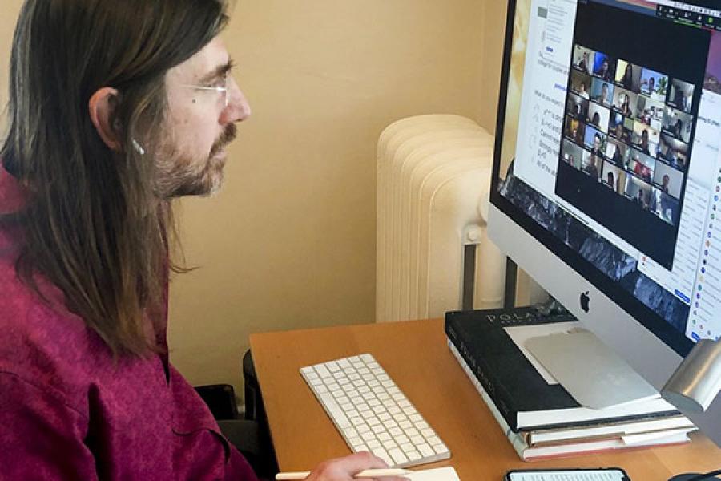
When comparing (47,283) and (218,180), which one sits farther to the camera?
(218,180)

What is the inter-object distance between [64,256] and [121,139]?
0.45 ft

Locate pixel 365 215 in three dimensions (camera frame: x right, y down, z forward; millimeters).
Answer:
(11, -56, 2035)

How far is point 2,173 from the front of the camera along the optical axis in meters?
1.00

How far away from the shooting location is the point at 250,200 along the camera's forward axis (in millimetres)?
1967

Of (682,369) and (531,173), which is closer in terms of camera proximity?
(682,369)

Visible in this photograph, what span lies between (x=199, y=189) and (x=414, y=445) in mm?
405

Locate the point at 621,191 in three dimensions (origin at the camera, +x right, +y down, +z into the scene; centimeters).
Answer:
(29, -5, 103)

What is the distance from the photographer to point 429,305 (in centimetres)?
159

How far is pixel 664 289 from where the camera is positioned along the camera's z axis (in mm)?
978

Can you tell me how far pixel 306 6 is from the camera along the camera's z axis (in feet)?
6.00

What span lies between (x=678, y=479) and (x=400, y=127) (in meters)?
0.92

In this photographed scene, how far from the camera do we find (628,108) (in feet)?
3.29

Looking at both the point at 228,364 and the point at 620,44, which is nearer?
the point at 620,44

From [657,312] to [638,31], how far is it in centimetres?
30

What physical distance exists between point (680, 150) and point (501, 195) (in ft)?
1.38

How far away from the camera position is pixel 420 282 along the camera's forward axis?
5.27 feet

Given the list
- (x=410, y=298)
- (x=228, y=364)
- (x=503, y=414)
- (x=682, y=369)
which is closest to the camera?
(x=682, y=369)

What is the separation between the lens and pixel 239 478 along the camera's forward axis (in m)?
1.24

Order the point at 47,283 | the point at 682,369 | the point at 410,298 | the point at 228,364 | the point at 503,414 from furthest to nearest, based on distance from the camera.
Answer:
the point at 228,364 > the point at 410,298 > the point at 503,414 > the point at 47,283 > the point at 682,369

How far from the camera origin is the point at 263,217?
1.99 meters

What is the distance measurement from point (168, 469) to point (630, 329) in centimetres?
55

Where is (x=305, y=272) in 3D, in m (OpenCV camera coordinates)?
(-0.12, 0.07, 2.07)
